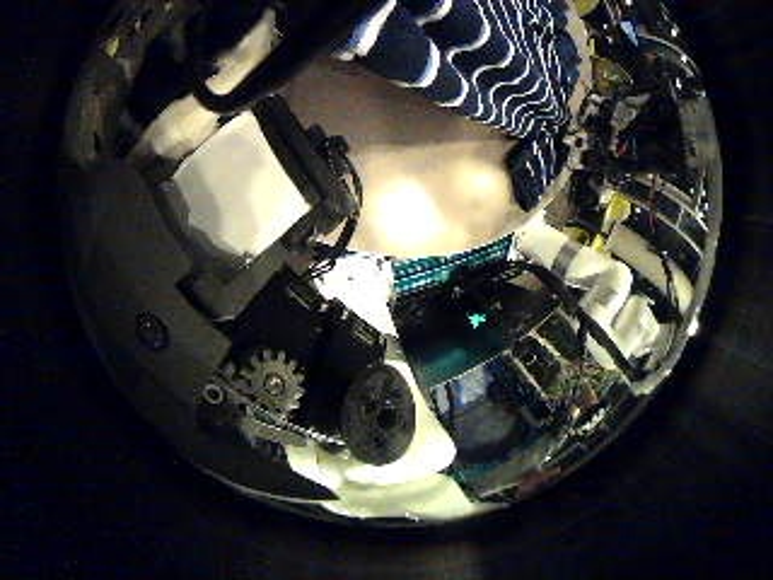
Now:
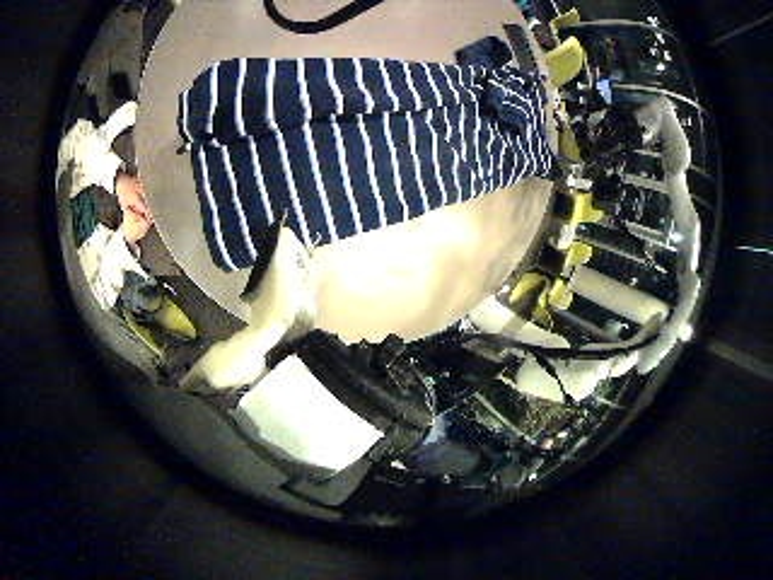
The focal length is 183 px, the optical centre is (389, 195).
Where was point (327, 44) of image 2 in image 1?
out of view
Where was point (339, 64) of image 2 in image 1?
out of view
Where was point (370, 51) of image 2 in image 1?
out of view
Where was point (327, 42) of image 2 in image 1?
out of view
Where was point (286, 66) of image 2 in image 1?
out of view
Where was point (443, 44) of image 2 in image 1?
out of view
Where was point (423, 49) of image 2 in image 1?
out of view
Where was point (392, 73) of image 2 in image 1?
out of view
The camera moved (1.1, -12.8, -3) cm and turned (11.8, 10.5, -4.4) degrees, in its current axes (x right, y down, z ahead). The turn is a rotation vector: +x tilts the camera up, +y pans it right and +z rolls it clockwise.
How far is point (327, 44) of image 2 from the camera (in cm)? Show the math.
Same point in image 1: out of view, so can't triangulate
Depth by eye ≈ 15.5 cm
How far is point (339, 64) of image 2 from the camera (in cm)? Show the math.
Same point in image 1: out of view, so can't triangulate
Depth by eye ≈ 15.5 cm
